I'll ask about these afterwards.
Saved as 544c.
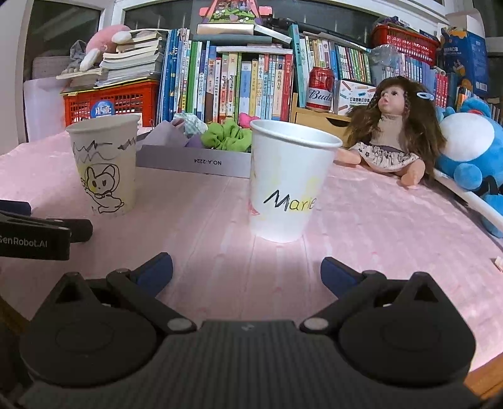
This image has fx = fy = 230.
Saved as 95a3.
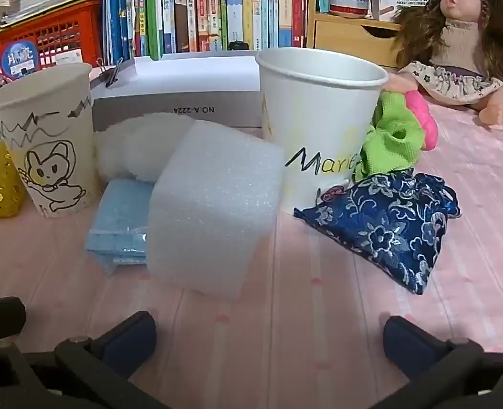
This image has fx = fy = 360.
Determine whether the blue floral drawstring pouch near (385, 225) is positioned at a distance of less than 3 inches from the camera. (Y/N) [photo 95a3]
N
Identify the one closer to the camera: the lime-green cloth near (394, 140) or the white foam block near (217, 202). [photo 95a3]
Measured from the camera, the closer of the lime-green cloth near (394, 140) and the white foam block near (217, 202) is the white foam block.
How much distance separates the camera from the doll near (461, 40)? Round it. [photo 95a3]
The photo places the doll near (461, 40) at a depth of 15 inches.
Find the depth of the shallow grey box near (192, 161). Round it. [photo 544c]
The shallow grey box near (192, 161) has a depth from the camera of 12 inches.
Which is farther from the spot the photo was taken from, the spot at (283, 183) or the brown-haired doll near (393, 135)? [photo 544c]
Seen from the camera, of the spot at (283, 183) and the brown-haired doll near (393, 135) the further one is the brown-haired doll near (393, 135).
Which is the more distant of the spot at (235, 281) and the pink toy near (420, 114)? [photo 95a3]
Comparing the pink toy near (420, 114) and the spot at (235, 281), the more distant object is the pink toy near (420, 114).
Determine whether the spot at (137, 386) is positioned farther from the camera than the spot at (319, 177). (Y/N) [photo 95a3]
N
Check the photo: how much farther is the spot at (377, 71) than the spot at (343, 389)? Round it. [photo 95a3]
Seen from the camera, the spot at (377, 71) lies further off than the spot at (343, 389) by about 3 inches.
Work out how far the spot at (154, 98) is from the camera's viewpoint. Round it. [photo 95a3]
The depth of the spot at (154, 98) is 12 inches.
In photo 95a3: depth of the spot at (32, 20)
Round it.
The spot at (32, 20) is at a depth of 20 inches.
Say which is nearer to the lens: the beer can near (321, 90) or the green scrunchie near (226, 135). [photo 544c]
The beer can near (321, 90) and the green scrunchie near (226, 135) differ in depth, and the closer of them is the green scrunchie.
